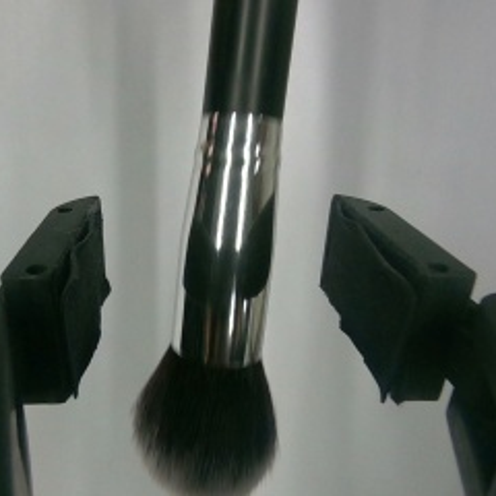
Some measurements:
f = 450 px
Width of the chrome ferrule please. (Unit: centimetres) 2.0
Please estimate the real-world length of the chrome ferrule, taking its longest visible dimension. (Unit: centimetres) 5.5
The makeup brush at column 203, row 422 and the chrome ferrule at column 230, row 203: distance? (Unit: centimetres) 5.0
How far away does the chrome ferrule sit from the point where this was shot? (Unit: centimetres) 9.6
